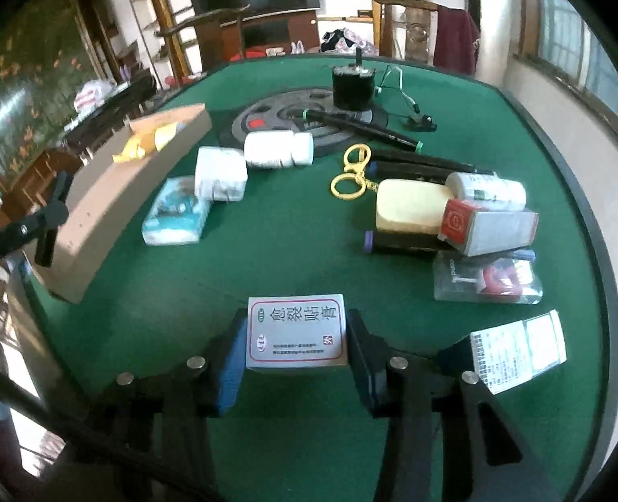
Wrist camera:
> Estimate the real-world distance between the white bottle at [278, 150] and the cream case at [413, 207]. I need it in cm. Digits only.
12.3
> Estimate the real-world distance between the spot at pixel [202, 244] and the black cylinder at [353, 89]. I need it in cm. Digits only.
25.6
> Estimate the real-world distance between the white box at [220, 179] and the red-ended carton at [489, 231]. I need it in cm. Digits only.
19.6
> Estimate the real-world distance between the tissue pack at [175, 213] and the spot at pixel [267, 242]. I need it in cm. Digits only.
8.3
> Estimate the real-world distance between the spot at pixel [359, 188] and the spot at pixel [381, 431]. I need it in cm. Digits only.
17.6
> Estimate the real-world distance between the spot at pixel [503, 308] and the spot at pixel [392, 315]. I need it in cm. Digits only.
8.5
